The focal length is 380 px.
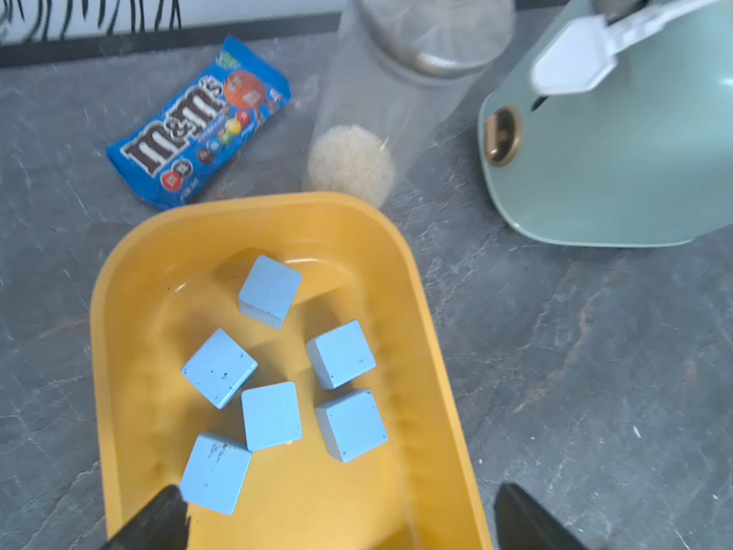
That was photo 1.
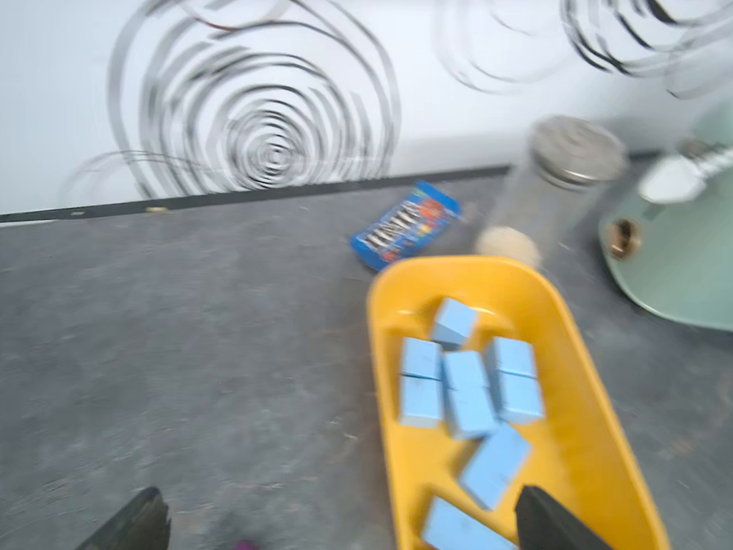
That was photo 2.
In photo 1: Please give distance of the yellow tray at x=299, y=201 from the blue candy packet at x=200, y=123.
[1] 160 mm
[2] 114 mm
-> 2
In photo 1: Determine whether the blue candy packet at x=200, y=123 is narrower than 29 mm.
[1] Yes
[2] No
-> 2
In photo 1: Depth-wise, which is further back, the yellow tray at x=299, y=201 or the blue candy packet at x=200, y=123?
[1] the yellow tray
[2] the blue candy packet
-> 2
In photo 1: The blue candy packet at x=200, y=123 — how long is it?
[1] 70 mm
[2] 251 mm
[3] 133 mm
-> 3
